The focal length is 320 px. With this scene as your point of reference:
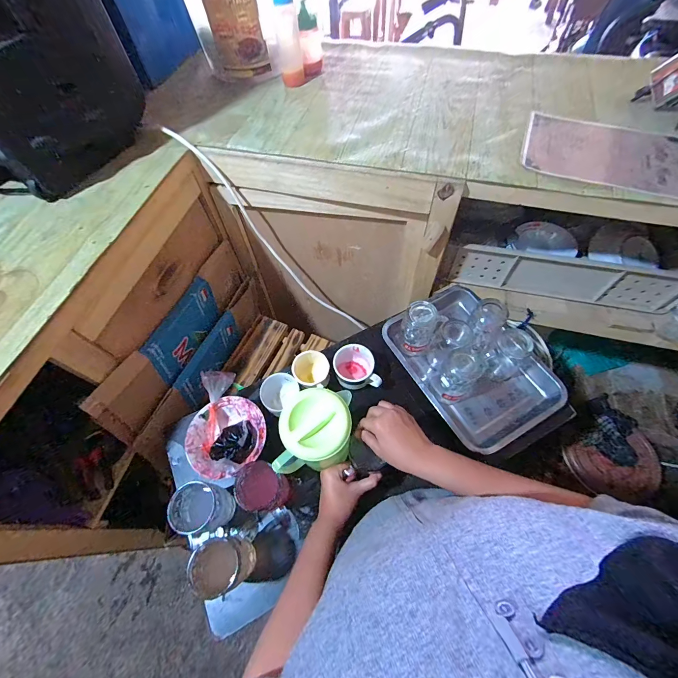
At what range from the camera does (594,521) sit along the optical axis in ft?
0.83

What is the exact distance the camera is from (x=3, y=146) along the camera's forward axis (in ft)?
1.80

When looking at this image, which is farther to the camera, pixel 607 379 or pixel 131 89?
pixel 607 379

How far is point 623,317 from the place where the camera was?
840 mm

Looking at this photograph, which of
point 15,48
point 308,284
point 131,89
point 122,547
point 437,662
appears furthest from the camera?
point 308,284

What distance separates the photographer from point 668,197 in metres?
0.56

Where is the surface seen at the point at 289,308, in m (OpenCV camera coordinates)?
(-0.178, -0.109, 1.164)

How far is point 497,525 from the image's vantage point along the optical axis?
26.5 cm

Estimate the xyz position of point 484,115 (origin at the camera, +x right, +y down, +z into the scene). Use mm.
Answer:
(324, -497, 718)

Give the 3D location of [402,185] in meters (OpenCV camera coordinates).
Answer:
(0.128, -0.310, 0.651)

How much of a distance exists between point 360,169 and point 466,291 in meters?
0.38

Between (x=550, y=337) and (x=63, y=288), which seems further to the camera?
(x=550, y=337)

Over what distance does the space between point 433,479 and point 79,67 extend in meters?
0.89

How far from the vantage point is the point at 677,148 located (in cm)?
63.9

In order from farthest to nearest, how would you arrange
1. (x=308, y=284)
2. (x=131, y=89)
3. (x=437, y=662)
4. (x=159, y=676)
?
(x=159, y=676)
(x=308, y=284)
(x=131, y=89)
(x=437, y=662)

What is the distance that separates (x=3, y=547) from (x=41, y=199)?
24.47 inches

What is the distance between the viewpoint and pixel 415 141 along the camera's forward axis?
2.212ft

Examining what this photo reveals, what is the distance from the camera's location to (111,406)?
627 mm

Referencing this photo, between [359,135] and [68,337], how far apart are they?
2.201 ft

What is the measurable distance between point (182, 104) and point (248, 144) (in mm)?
288

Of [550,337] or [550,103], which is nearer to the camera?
[550,103]

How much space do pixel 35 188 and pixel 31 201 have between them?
0.157 ft

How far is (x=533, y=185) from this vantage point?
1.936 feet
